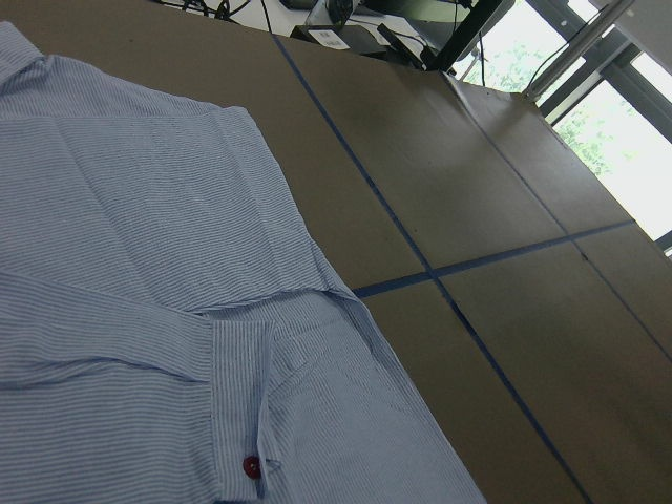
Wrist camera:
### Need depth of the point at x=58, y=112 from the camera.
373 millimeters

### Measure the straight-line distance from the point at x=8, y=40 to the point at x=414, y=251.
403 millimeters

### Could you estimate how far the point at x=118, y=483 is from the camera?
240 millimeters

### Depth of the point at x=644, y=270 from the viewer?
906 millimeters

### Compute the depth of the point at x=414, y=251 in camera coordinates.
523 millimeters

### am i right that the point at x=40, y=263 is further from camera than the point at x=8, y=40
no

